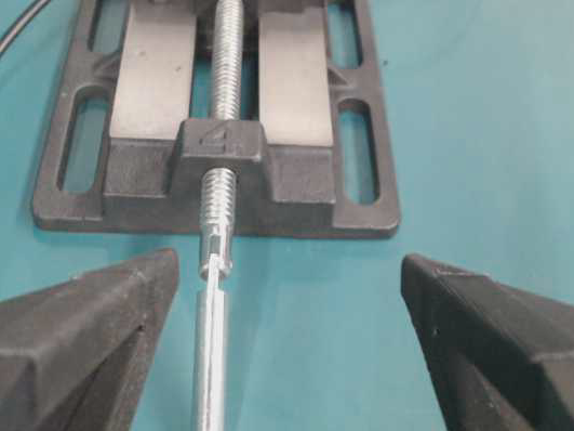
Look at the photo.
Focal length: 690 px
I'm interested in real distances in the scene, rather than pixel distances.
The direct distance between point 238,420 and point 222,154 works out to 10.2 cm.
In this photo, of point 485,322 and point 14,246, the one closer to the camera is point 485,322.
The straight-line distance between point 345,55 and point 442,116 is 6.7 cm.
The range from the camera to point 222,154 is 27.0 cm.
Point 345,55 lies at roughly 39.3 cm from the camera.
